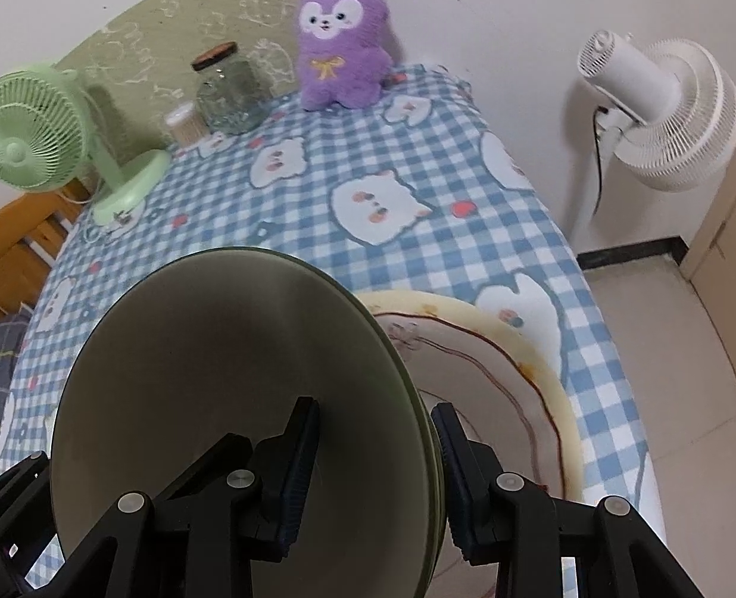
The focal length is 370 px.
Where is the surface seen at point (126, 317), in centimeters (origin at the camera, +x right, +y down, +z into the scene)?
(-8.1, 0.5, 10.4)

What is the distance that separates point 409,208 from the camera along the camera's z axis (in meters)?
0.318

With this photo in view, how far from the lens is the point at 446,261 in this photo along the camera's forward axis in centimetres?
27.6

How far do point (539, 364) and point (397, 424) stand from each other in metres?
0.125

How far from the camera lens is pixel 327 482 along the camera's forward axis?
0.363 feet

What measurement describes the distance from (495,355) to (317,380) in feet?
0.338

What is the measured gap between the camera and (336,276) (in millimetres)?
290

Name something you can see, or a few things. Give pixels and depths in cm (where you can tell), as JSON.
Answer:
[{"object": "cream plate", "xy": [519, 363], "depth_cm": 16.8}, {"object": "bowl", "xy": [233, 363], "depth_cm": 11.8}, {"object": "white floor fan", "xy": [667, 111]}]

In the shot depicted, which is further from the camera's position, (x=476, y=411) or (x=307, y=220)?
(x=307, y=220)

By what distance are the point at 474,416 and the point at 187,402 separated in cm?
13.2

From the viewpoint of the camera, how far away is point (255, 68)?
491 mm

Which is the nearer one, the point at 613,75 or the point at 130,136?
the point at 613,75

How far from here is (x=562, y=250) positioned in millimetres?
260

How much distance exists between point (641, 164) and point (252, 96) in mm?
603

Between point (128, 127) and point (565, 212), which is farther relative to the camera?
point (565, 212)

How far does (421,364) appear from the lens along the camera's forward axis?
0.191 m

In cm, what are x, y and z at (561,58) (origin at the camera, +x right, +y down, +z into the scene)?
(34.9, -44.6, 49.6)

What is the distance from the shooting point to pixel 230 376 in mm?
119
